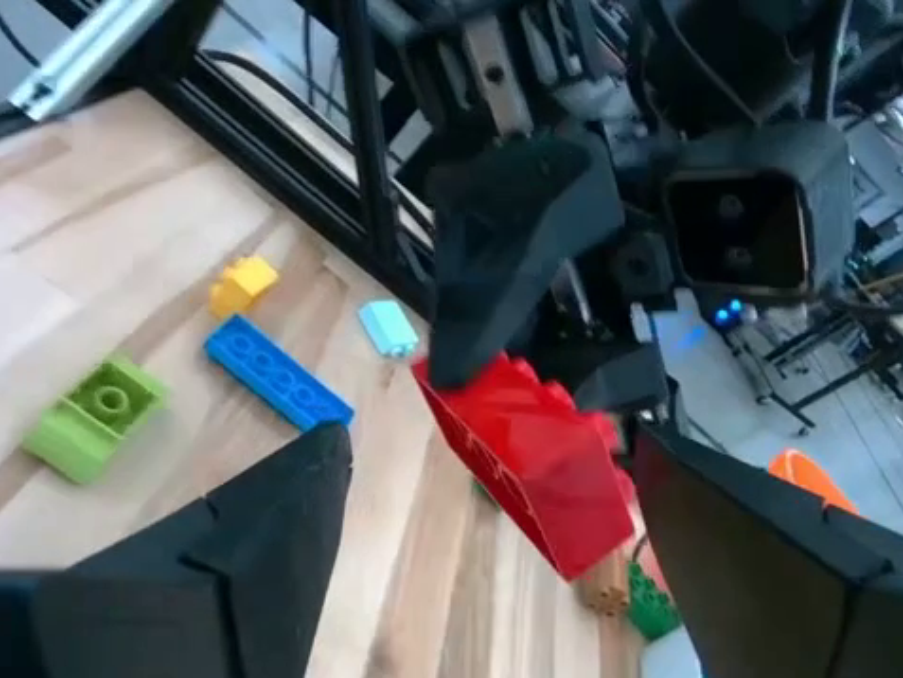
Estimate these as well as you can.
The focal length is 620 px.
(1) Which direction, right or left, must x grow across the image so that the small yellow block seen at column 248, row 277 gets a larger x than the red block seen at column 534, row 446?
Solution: left
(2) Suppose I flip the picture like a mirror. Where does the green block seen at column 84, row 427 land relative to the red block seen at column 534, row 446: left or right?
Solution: right
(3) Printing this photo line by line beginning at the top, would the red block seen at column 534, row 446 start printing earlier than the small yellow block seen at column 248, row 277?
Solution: no
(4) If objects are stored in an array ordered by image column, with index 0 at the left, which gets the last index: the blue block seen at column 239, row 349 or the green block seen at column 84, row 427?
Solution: the blue block
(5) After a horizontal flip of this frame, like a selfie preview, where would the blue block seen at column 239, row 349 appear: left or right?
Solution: right
